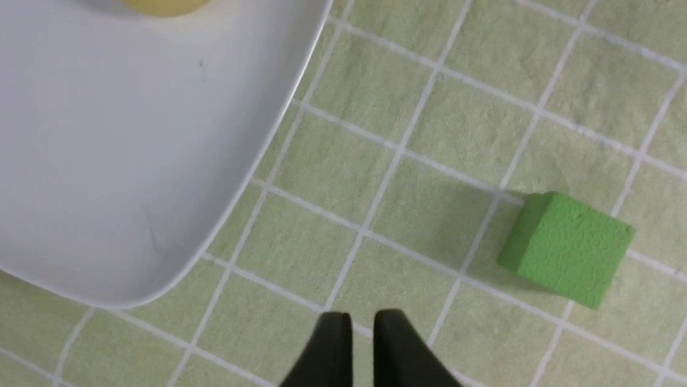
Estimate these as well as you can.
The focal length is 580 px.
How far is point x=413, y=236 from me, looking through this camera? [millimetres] ~261 mm
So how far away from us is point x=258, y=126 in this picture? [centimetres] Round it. ~25 cm
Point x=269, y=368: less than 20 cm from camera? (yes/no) no
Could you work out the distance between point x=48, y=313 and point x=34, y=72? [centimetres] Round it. ~11 cm
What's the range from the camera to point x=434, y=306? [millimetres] ~259 mm
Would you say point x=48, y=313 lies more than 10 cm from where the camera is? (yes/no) yes
